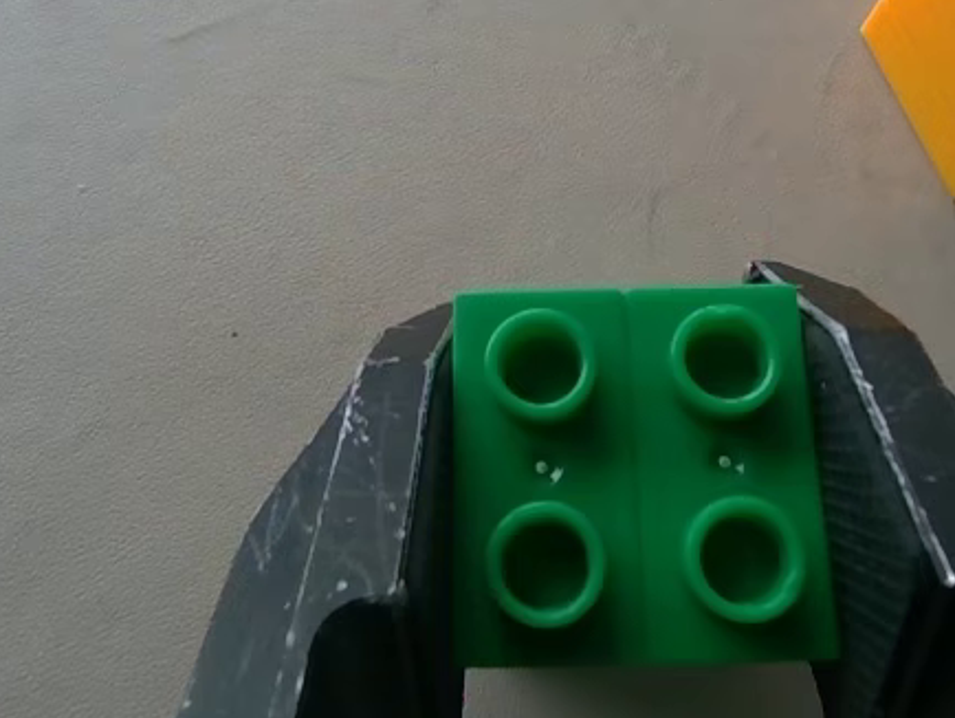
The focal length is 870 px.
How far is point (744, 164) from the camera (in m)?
0.125
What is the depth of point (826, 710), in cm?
7.6
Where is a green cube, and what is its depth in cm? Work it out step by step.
Position in the image: (637, 501)
Edge pixels: (641, 290), (646, 662)
Span in the image = √((646 - 641)² + (662 - 290)²) = 372 px
True span ≈ 3.3 cm
Distance = focal length · true span / span in the image = 870 · 3.3 / 372 = 7.7 cm
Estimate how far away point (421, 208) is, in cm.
12.0
